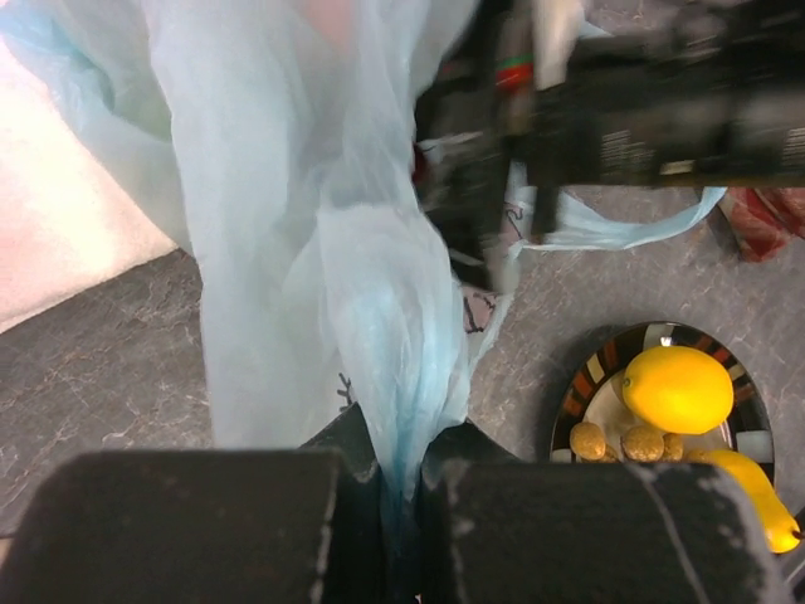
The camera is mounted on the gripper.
| the lemon near 677,389 width (real) | 0.08 metres |
| distant one of the lemon near 677,389, the striped plate near 747,422 | The striped plate |
| true distance the striped plate near 747,422 to the lemon near 677,389 | 0.13 metres |
